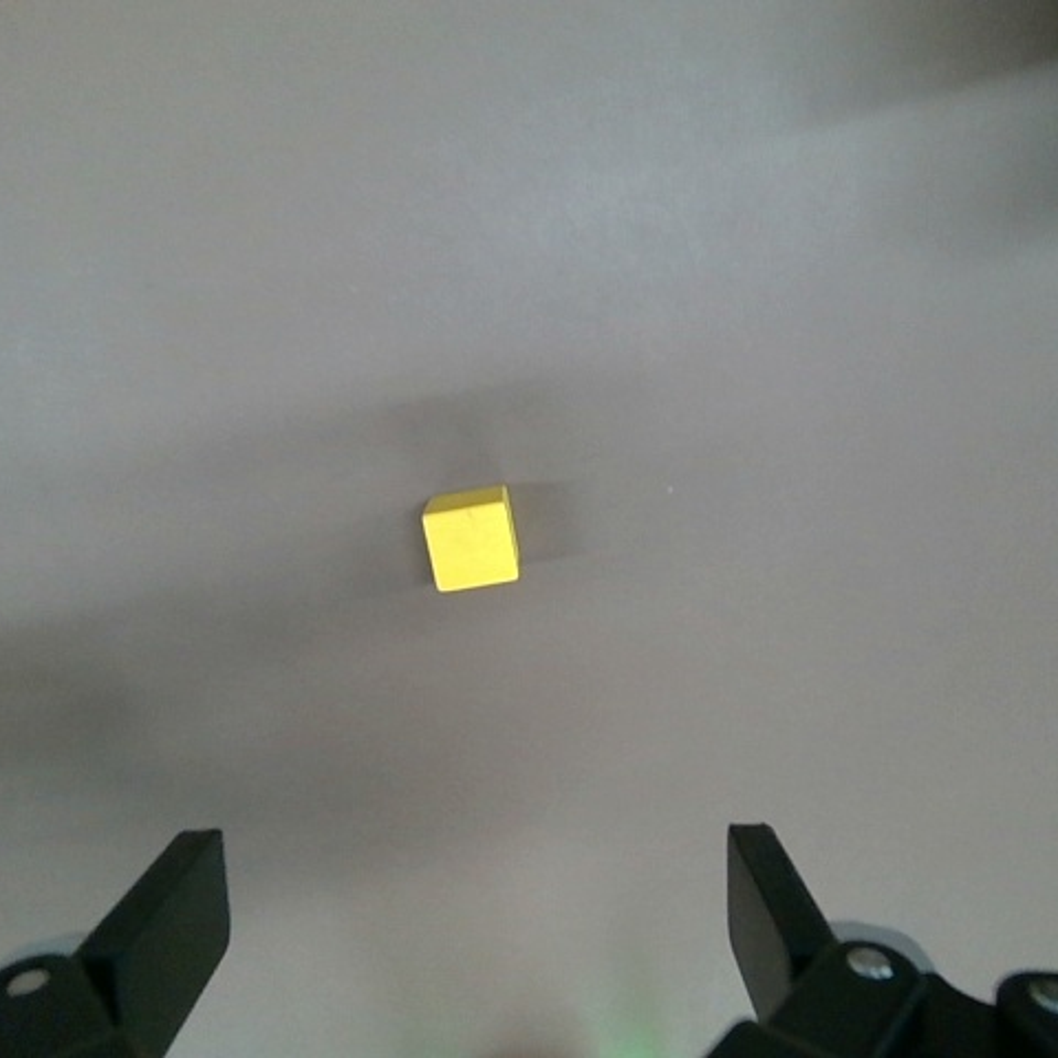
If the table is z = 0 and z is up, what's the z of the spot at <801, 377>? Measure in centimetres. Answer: 0 centimetres
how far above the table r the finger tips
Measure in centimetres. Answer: 39 centimetres
